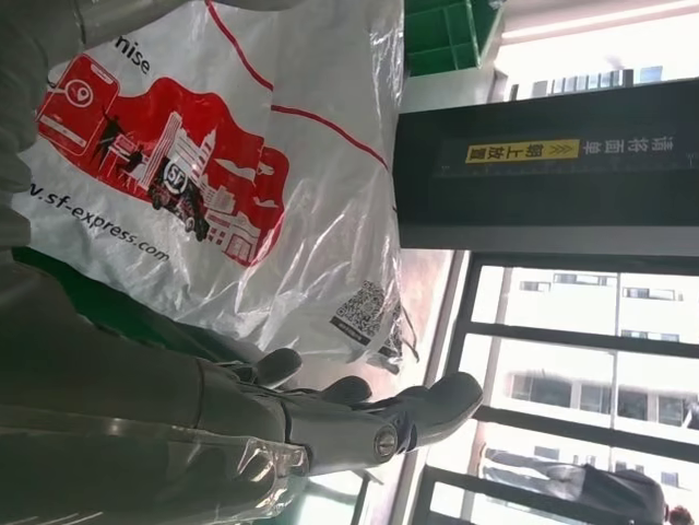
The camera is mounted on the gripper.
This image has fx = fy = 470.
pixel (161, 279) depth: 23cm
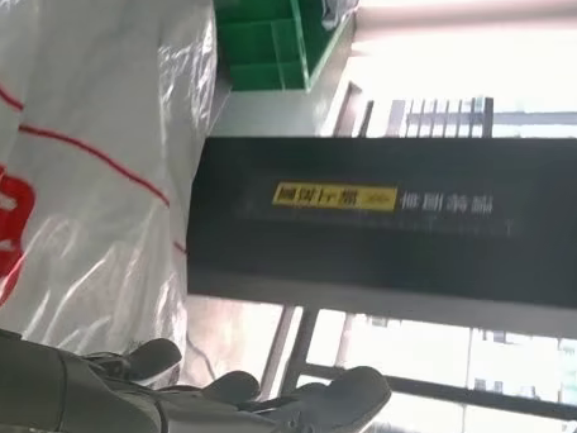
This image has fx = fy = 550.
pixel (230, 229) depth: 43cm
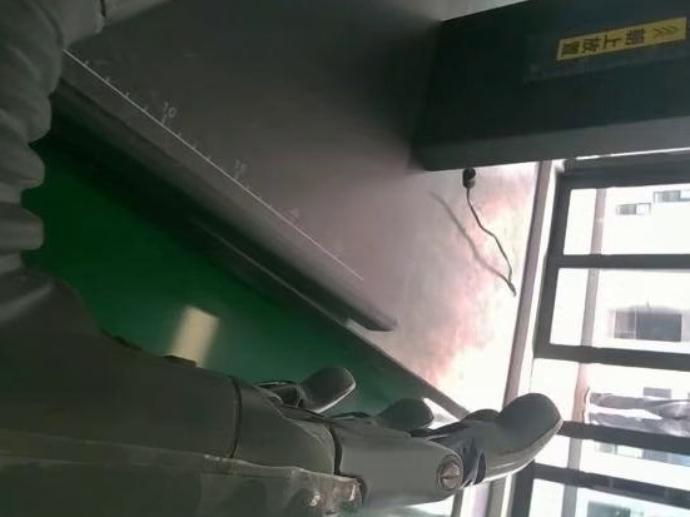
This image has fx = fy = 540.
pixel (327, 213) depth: 38cm
